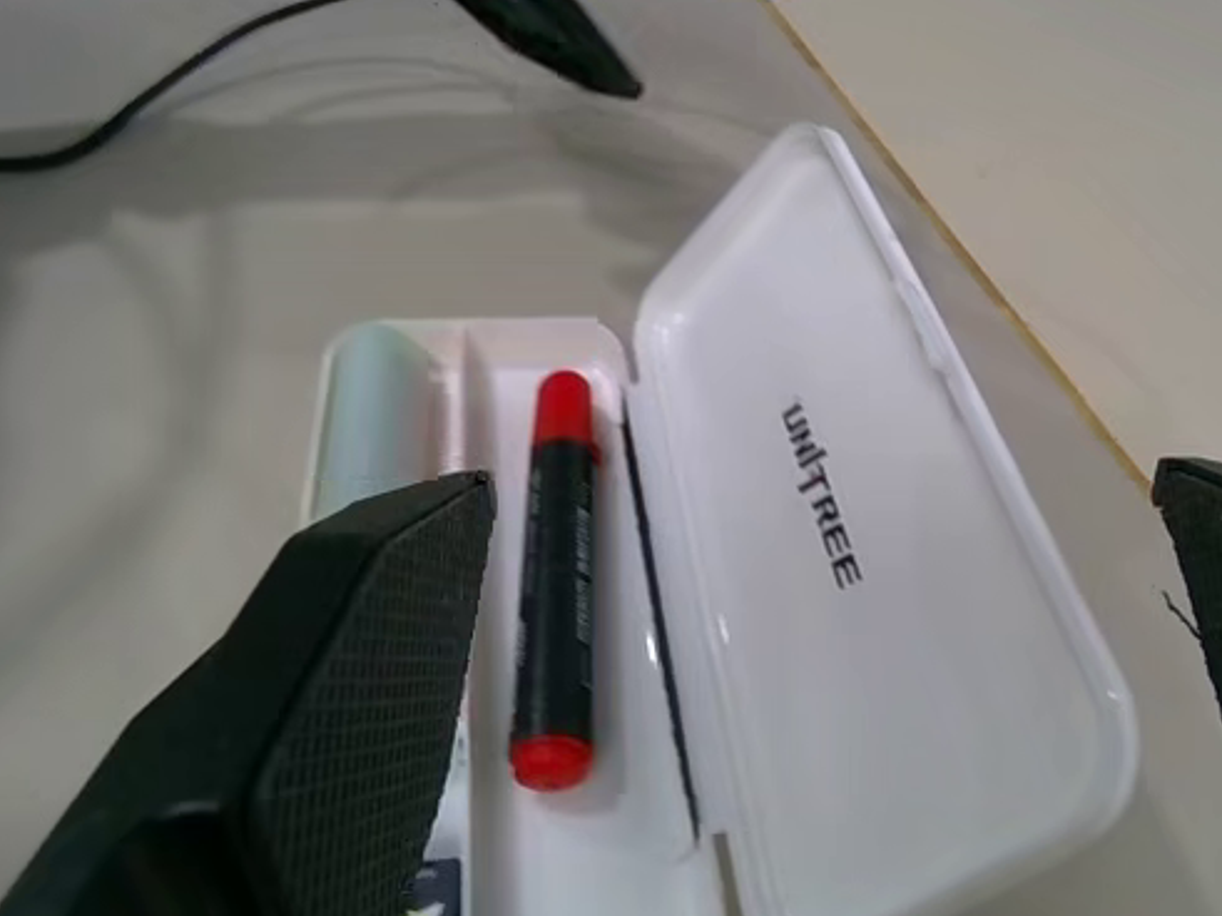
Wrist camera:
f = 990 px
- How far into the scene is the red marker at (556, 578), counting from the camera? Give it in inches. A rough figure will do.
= 9
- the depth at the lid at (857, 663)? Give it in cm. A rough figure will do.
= 19
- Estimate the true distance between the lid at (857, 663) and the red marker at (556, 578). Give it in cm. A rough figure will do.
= 7
